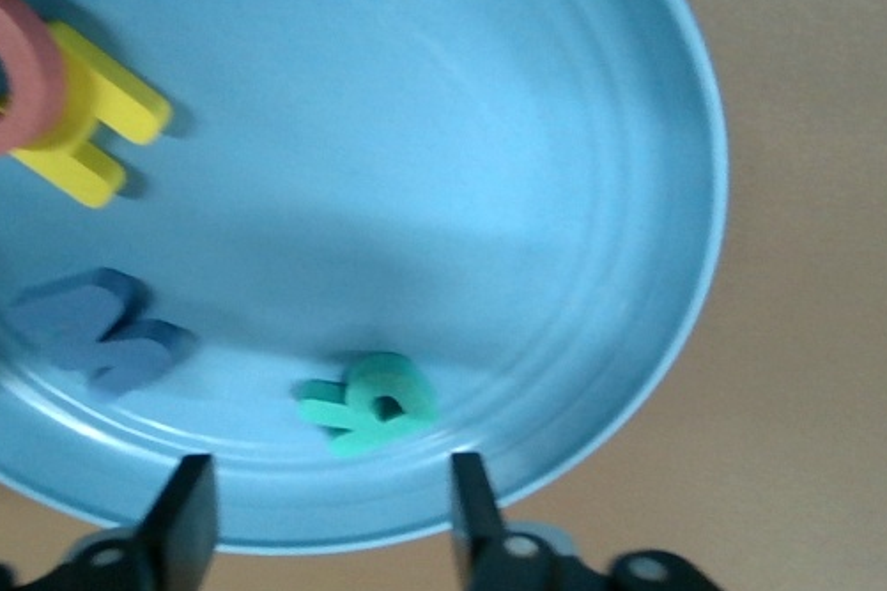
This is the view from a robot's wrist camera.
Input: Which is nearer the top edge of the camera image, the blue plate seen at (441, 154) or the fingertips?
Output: The blue plate seen at (441, 154)
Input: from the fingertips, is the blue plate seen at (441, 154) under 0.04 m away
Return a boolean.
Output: False
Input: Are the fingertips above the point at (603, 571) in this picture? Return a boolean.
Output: True
